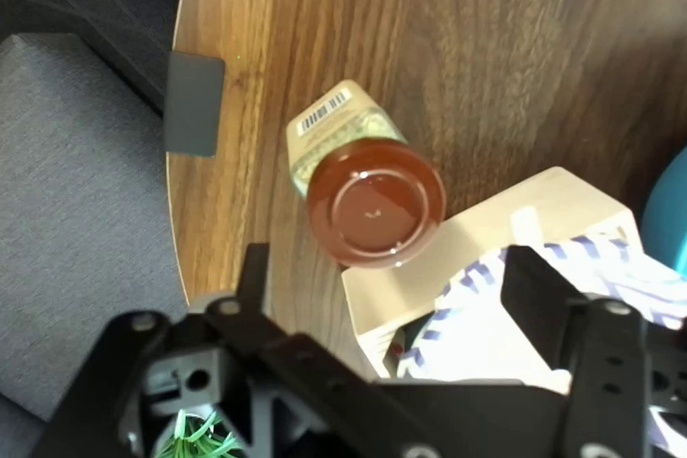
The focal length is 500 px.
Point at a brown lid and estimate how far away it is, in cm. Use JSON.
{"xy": [375, 190], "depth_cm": 17.5}
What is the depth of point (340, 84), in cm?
24.4
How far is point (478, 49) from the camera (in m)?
0.247
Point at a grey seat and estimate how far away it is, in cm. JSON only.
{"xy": [12, 238], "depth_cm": 95.6}
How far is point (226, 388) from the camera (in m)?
0.118
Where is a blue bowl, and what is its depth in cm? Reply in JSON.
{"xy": [684, 226], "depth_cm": 22.5}
